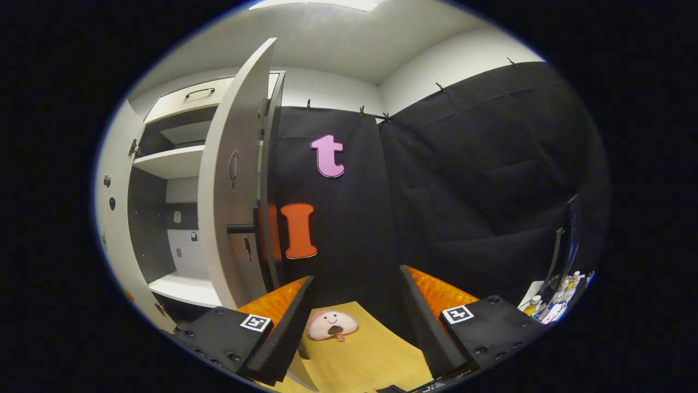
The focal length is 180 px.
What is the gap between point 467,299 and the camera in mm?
74

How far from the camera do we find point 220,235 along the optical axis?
0.386ft

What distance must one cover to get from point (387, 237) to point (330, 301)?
0.59 metres

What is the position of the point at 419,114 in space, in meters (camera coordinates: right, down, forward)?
(0.420, -0.593, 0.882)

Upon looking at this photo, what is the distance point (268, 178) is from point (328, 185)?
621 millimetres

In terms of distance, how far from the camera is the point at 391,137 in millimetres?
1116

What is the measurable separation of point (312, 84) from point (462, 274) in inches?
81.30

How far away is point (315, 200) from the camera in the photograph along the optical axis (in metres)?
0.94

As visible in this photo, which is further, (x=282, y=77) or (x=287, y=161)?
(x=287, y=161)

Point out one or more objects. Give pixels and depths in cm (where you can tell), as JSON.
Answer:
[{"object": "pink plush toy", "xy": [331, 324], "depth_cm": 60.9}, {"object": "wooden table", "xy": [371, 355]}]

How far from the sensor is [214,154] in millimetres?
111

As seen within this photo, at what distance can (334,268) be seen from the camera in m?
0.94

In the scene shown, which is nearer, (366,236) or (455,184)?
(455,184)

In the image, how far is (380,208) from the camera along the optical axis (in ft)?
3.49

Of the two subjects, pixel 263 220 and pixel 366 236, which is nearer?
pixel 263 220

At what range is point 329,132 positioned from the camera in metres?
1.02

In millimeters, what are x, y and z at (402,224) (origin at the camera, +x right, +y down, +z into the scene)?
(332, 171, 1054)

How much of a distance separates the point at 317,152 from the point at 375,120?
547 mm
